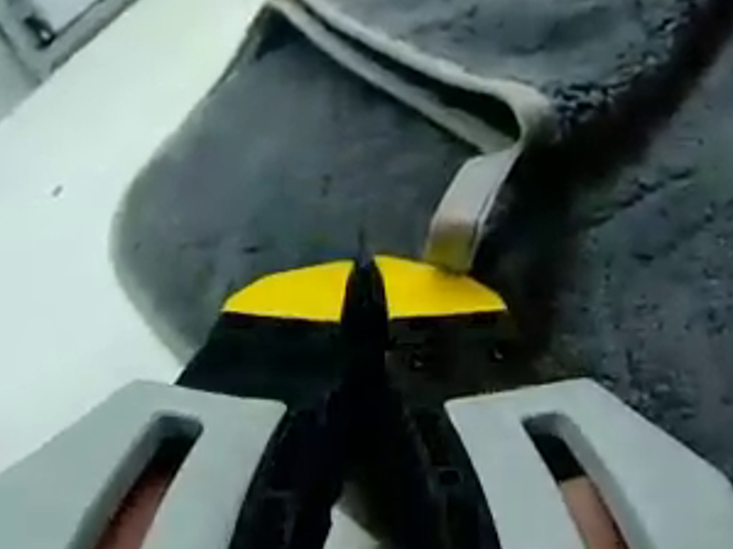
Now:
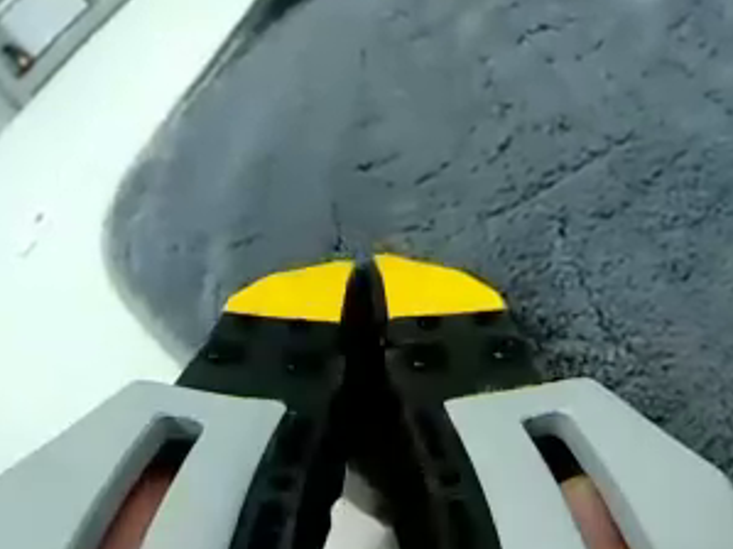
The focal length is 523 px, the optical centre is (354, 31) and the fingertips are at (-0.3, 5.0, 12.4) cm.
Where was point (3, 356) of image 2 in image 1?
[3, 332]
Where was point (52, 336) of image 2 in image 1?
[57, 317]
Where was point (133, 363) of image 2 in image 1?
[142, 355]
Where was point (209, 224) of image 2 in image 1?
[221, 223]
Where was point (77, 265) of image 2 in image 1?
[85, 249]
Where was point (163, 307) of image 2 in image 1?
[167, 302]
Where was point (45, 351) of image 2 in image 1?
[47, 332]
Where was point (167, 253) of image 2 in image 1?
[177, 249]
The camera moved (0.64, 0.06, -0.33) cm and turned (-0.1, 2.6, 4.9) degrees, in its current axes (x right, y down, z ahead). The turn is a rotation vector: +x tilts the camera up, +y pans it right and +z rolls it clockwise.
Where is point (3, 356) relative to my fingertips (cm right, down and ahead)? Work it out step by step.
In image 1: (3, 332)
Lens distortion: too large to triangulate
Estimated depth ≈ 19.7 cm
Right of the camera ≈ -19.4 cm
Down from the camera ≈ 18.0 cm
Offset = (right, down, depth) - fingertips = (-19.4, 18.0, 19.7) - (-0.3, 5.0, 12.4) = (-19.1, 13.0, 7.3) cm
Between the fingers? no
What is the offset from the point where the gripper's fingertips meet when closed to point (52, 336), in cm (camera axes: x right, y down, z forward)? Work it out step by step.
In image 1: (57, 317)
Lens distortion: too large to triangulate
Estimated depth ≈ 19.2 cm
Right of the camera ≈ -14.8 cm
Down from the camera ≈ 15.0 cm
Offset = (right, down, depth) - fingertips = (-14.8, 15.0, 19.2) - (-0.3, 5.0, 12.4) = (-14.5, 10.0, 6.8) cm
Between the fingers? no
